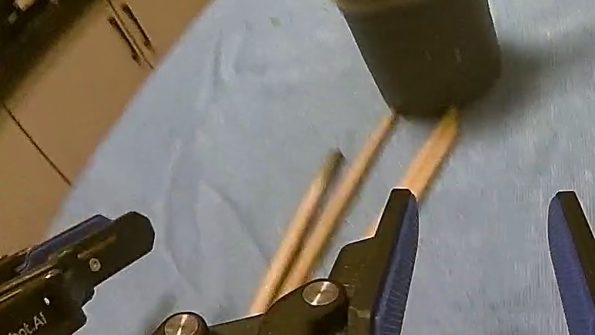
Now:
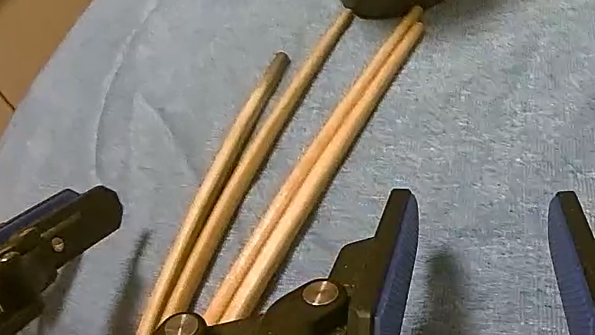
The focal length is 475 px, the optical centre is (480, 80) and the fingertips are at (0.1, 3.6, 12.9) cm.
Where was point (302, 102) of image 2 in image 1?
[356, 195]
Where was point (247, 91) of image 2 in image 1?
[305, 183]
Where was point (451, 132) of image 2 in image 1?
[486, 222]
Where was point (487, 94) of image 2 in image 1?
[515, 188]
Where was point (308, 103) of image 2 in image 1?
[361, 196]
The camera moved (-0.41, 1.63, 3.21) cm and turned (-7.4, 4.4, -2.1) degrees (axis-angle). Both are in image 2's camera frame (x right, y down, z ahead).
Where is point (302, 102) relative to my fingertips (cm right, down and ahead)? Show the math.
Same point in image 1: (356, 195)
Lens distortion: too large to triangulate
Depth by eye: about 19.4 cm
Right of the camera: about -7.6 cm
Down from the camera: about 1.0 cm
Offset = (right, down, depth) - fingertips = (-7.6, 1.0, 19.4) - (0.1, 3.6, 12.9) = (-7.7, -2.6, 6.5) cm
If I closed now, would that point be between the fingertips? no
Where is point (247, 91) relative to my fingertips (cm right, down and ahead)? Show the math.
Same point in image 1: (305, 183)
Lens distortion: too large to triangulate
Depth by eye: about 20.6 cm
Right of the camera: about -11.0 cm
Down from the camera: about 0.5 cm
Offset = (right, down, depth) - fingertips = (-11.0, 0.5, 20.6) - (0.1, 3.6, 12.9) = (-11.1, -3.1, 7.7) cm
If I closed now, would that point be between the fingertips? no
